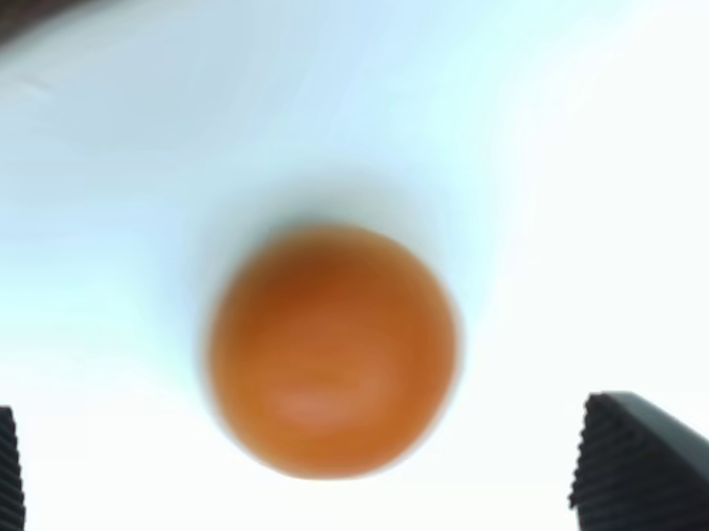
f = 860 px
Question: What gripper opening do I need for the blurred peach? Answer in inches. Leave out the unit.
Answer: 2.6

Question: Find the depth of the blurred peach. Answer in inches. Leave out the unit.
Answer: 8.6

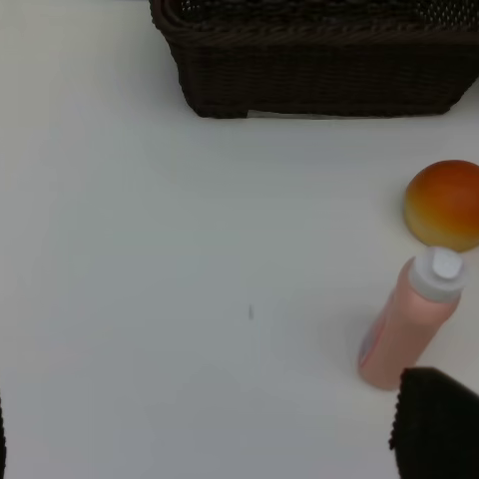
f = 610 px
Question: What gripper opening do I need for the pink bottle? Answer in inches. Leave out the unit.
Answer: 1.2

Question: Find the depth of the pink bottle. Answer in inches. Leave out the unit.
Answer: 12.4

